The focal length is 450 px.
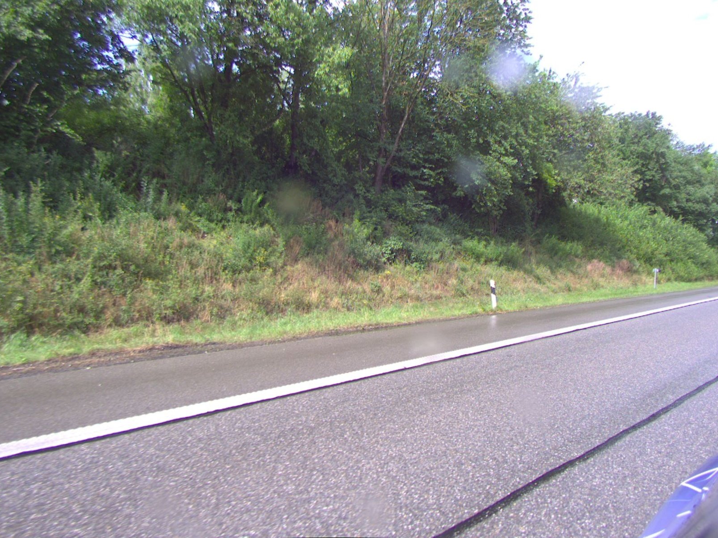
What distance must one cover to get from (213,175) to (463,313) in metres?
9.48

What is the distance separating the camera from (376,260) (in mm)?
16523

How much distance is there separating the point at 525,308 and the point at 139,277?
12.5 m

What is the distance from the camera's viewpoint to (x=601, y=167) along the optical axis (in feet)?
94.3

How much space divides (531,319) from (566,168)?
2163 centimetres

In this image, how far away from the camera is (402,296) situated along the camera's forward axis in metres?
16.1

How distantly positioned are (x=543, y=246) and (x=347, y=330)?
2198 centimetres

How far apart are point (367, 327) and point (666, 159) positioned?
48.5m

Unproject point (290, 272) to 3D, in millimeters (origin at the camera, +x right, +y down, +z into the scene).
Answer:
(-2185, 106, 14097)

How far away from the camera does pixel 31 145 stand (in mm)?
12149

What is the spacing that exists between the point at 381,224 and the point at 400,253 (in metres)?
1.71

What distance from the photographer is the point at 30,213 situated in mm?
9924

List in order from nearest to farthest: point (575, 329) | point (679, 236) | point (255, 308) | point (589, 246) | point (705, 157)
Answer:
1. point (575, 329)
2. point (255, 308)
3. point (589, 246)
4. point (679, 236)
5. point (705, 157)

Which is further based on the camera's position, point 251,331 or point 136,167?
point 136,167

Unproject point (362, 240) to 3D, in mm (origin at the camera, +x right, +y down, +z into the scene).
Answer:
(134, -1033, 16670)

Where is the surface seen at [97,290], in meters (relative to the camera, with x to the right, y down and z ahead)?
(-5.97, 0.47, 9.91)

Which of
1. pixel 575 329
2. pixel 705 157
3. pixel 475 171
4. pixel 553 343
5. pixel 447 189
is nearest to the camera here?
pixel 553 343

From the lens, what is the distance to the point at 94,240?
11.3m

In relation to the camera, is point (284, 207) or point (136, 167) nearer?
point (136, 167)

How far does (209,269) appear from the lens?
12.1 meters

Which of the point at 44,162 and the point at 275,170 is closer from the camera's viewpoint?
the point at 44,162

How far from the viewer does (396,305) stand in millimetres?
15400

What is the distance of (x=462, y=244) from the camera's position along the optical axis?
22568 millimetres
